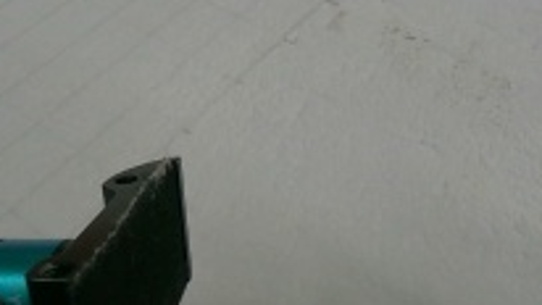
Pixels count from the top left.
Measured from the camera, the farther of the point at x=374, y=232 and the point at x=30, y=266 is the point at x=374, y=232.
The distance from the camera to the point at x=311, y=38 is 19 cm.
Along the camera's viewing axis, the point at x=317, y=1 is 20 cm out.
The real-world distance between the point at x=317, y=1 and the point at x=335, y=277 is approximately 11 cm.
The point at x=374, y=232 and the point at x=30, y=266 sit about 9 cm from each other.
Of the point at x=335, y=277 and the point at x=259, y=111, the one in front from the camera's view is the point at x=335, y=277.
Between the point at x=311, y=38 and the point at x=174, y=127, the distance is 5 cm.
